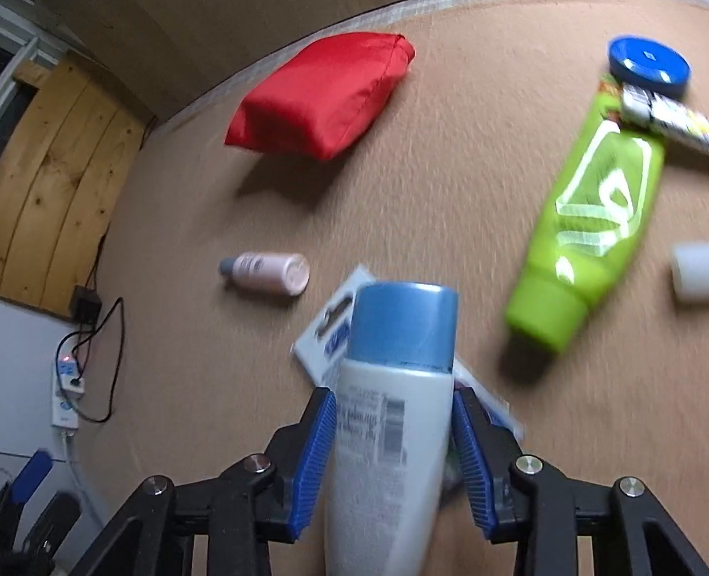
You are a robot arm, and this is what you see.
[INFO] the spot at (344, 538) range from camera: 10 cm
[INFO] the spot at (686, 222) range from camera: 10 cm
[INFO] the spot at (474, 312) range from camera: 14 cm
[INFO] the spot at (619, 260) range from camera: 10 cm
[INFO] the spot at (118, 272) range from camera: 41 cm
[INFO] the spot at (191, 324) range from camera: 26 cm
